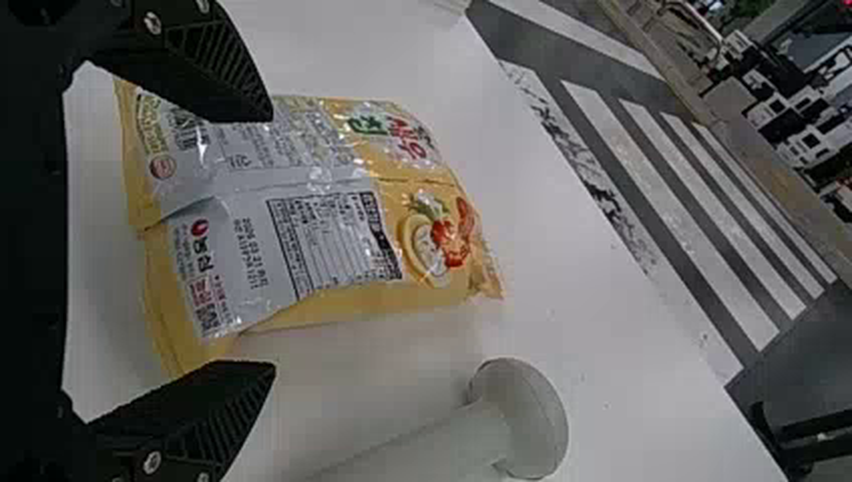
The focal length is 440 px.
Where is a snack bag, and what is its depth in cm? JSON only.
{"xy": [326, 235], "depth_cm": 23.0}
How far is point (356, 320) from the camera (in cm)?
28.2
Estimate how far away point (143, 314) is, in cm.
21.6
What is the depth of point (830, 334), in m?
3.430
